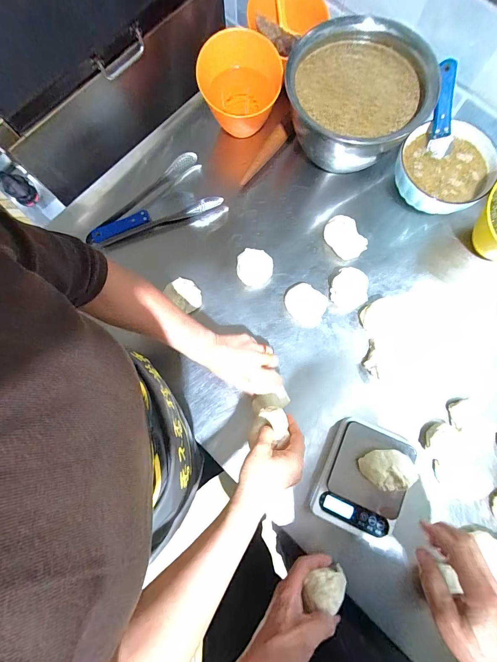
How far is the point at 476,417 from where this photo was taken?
1.713ft

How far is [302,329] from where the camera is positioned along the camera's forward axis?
57.0 cm

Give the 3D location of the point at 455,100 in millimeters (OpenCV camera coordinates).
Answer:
(396, -441, 563)

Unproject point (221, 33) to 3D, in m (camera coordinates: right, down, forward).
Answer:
(-0.053, -0.571, 0.566)

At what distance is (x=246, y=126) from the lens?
2.020 ft

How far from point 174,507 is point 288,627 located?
19.7cm

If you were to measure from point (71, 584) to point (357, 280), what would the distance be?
560 millimetres

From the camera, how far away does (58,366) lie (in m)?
0.194

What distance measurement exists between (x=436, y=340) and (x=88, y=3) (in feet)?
3.156

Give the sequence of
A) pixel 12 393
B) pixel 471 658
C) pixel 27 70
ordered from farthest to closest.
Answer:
1. pixel 27 70
2. pixel 471 658
3. pixel 12 393

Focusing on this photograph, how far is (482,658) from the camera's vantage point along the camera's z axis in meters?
0.305

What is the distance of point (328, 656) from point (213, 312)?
52.3 cm

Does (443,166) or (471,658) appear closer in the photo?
(471,658)

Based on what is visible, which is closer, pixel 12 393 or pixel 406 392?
pixel 12 393

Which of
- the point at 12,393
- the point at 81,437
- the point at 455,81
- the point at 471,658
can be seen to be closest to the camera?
the point at 12,393

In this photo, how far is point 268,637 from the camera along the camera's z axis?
356mm

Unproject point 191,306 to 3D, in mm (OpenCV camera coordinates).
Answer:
(-108, -47, 559)

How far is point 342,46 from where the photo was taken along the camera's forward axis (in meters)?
0.588

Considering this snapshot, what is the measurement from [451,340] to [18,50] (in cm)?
113.3

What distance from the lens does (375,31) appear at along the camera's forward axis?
57.1cm

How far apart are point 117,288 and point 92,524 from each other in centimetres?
27.5

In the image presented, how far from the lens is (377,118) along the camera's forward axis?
0.550m

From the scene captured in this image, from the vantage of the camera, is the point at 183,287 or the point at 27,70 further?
the point at 27,70
